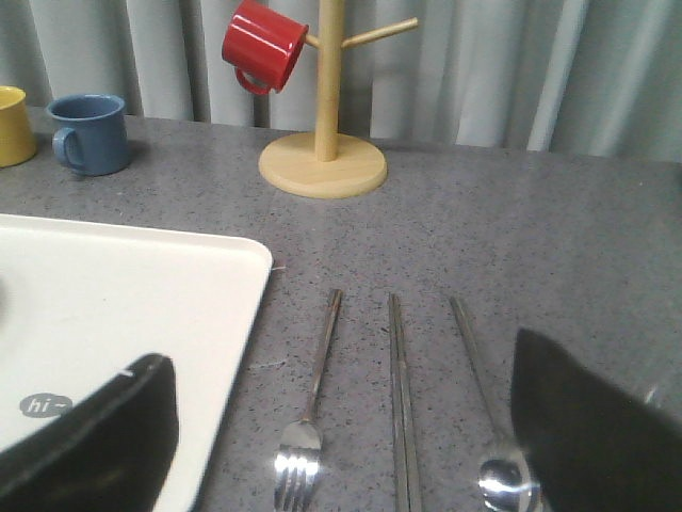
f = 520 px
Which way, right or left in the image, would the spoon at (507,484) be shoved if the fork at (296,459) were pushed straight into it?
right

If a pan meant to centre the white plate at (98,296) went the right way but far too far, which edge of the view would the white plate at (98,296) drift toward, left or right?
right

